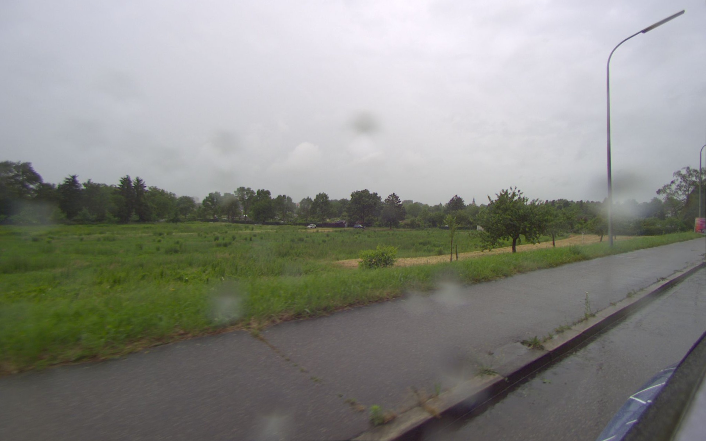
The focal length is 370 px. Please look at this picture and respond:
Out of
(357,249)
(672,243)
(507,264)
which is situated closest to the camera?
(507,264)

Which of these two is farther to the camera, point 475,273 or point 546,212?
point 546,212

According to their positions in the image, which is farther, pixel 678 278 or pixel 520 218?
pixel 520 218

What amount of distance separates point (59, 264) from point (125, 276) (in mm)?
9037

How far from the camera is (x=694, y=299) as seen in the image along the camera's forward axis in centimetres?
675

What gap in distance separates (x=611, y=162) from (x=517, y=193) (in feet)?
70.6

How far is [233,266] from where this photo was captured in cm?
2389

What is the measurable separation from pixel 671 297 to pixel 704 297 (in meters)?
0.52

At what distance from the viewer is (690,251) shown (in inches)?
582

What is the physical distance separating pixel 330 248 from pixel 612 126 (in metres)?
28.5

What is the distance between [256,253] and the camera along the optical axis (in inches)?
1376

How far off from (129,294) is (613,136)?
2194 cm

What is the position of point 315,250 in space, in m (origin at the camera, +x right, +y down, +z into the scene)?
(-3.27, 3.34, 36.67)

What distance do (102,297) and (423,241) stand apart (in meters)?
47.3

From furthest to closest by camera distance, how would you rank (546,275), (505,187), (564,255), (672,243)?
(505,187)
(672,243)
(564,255)
(546,275)

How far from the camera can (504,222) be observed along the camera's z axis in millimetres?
33551

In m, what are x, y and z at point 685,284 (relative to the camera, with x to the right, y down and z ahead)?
(7.78, 1.51, 8.42)

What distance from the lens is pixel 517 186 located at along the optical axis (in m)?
35.1

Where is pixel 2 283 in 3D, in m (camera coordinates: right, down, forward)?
(-18.69, 3.50, 19.70)

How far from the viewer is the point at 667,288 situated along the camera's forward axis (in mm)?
7759

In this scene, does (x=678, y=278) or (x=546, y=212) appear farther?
(x=546, y=212)

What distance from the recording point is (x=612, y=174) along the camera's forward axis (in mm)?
14868

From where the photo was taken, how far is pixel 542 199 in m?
34.2
